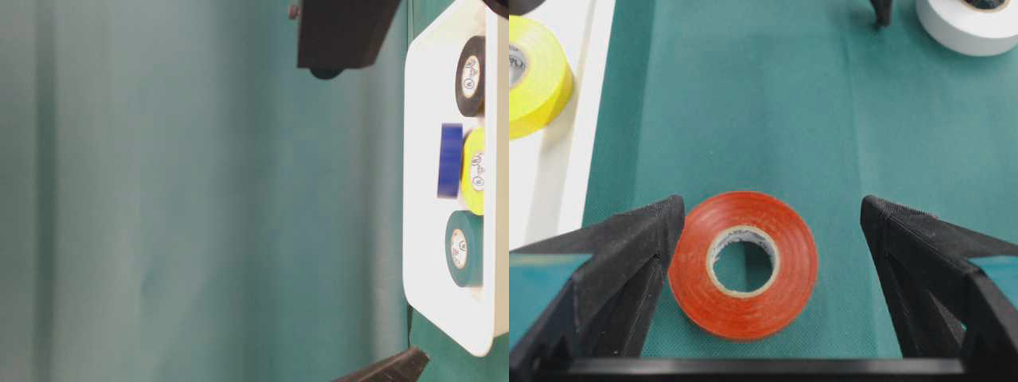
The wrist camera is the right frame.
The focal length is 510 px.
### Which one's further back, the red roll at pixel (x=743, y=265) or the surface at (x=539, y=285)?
The red roll at pixel (x=743, y=265).

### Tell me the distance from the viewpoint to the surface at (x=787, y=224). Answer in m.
0.250 meters.

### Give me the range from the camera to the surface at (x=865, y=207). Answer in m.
0.157 meters.

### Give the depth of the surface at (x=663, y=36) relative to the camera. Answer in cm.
32.0 centimeters.

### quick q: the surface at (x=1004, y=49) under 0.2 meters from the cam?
No.

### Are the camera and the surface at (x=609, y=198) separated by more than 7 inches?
Yes.

